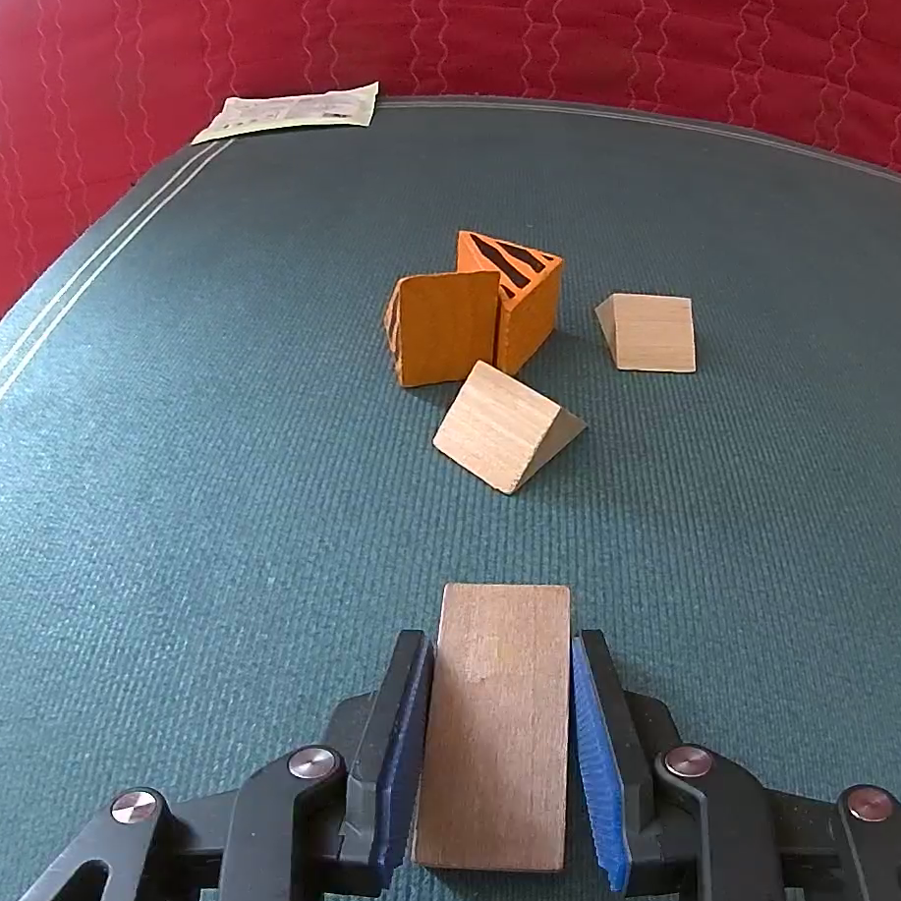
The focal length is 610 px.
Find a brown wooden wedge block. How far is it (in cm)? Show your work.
Pixel: (500, 426)
Edges: (455, 400), (548, 460)
Size in pixels = √((548 − 455)² + (460 − 400)²) = 111 px
Real size ≈ 3.1 cm
Depth = focal length × real size ÷ size in pixels = 610 × 3.1 ÷ 111 = 17.0 cm
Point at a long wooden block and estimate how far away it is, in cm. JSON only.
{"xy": [494, 768], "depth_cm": 10.3}
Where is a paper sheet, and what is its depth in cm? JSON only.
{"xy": [244, 116], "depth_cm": 39.5}
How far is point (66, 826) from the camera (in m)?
0.093
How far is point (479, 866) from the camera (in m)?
0.092
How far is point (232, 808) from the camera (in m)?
0.066
